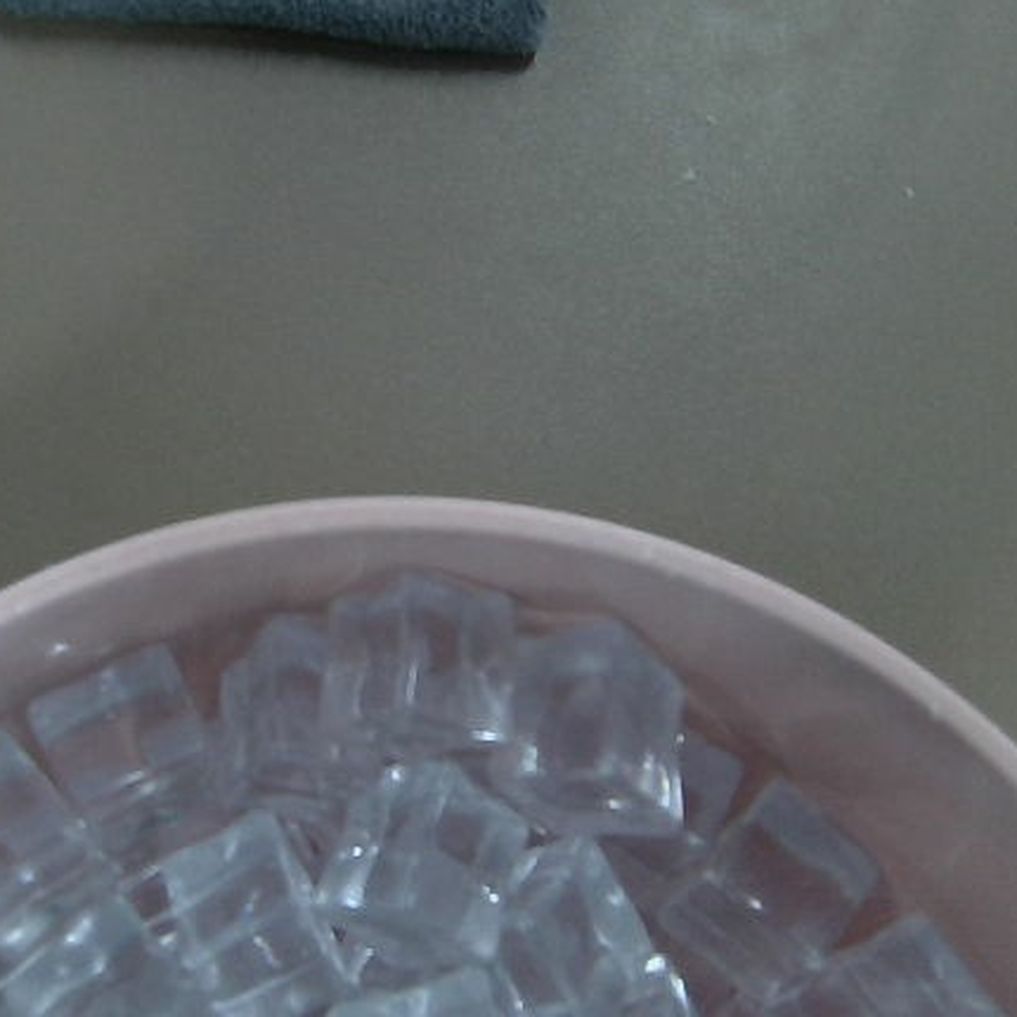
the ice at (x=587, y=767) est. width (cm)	2.4
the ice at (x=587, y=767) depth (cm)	15.7
